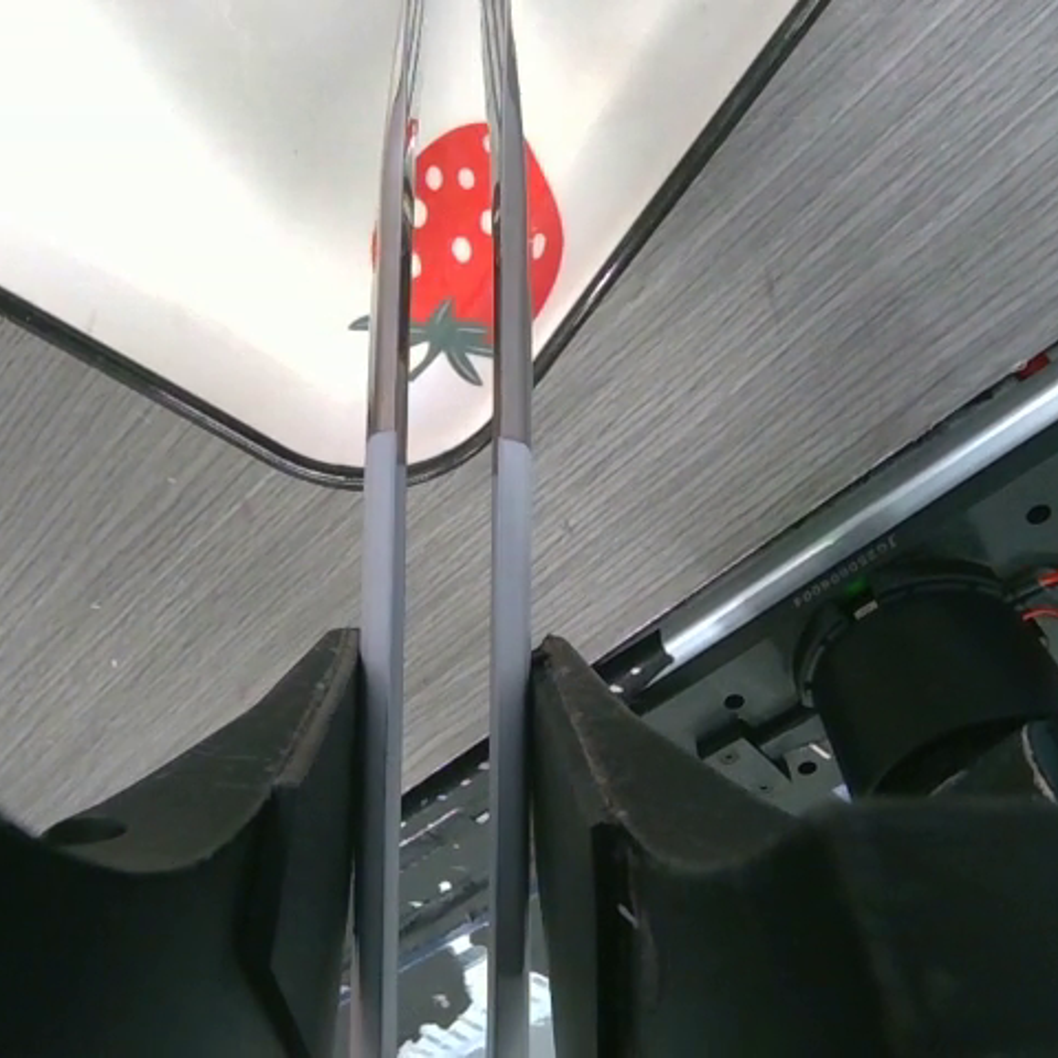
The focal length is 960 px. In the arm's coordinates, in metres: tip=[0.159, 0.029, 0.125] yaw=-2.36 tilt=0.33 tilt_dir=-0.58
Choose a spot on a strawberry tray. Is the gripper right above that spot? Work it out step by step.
Strawberry tray: at (100, 155)
Spot straight below the gripper: (478, 392)
Offset right in the image ≈ -0.089 m
Offset up in the image ≈ 0.053 m
Image right, in the arm's axes = (cos(yaw), sin(yaw)) = (cos(-2.36), sin(-2.36)) = (-0.710, -0.704)
Image up, in the arm's axes = (-sin(yaw), cos(yaw)) = (0.704, -0.710)
Move = offset right × image right + offset up × image up = -0.089 × (-0.710, -0.704) + 0.053 × (0.704, -0.710) = (0.101, 0.025) m
New position = tip + move = (0.159, 0.029) + (0.101, 0.025) = (0.260, 0.054) m
Distance to move = √(0.101² + 0.025²) = 0.104 m
Lined up (within 0.02 m)? 0.104 ≥ 0.02, so no
